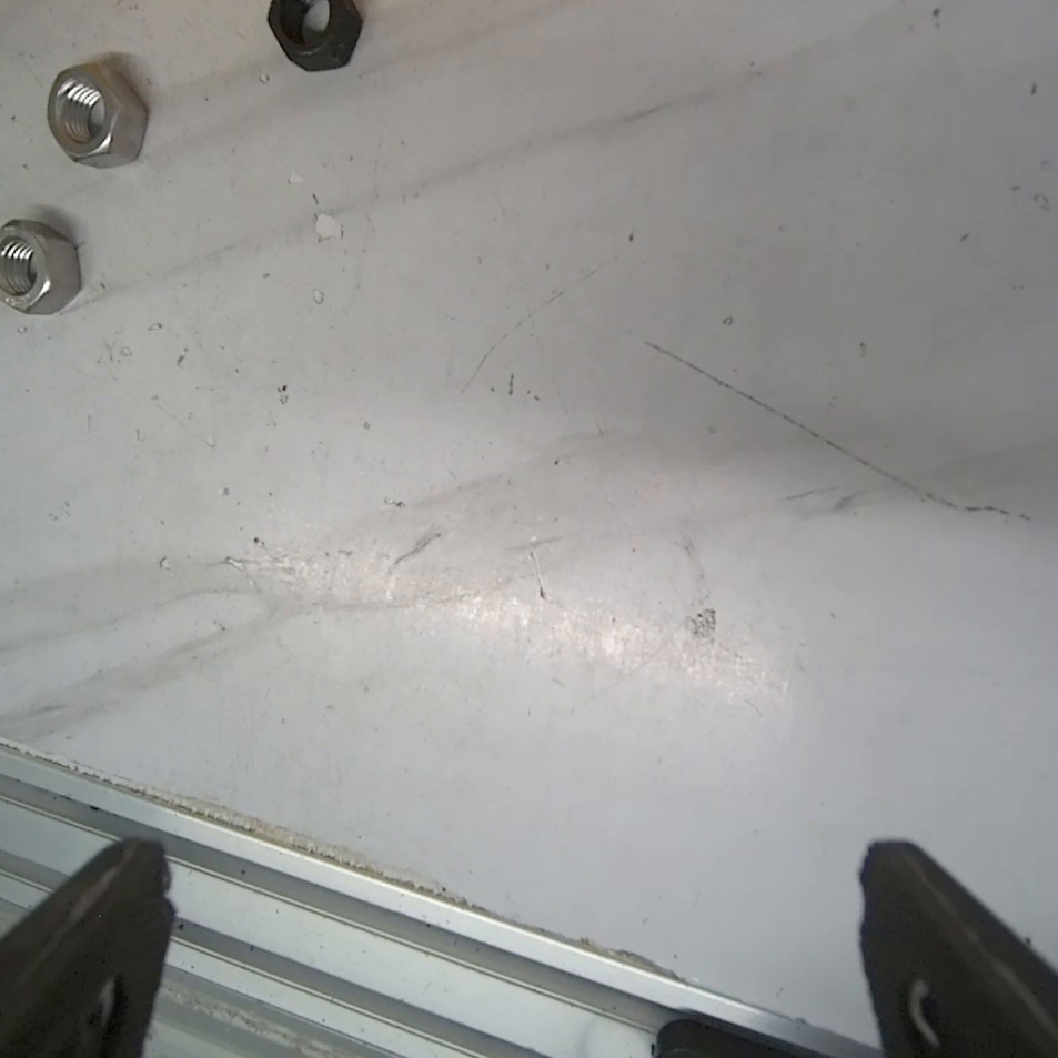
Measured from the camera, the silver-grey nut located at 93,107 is 22cm away.
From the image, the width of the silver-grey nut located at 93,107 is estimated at 3cm.
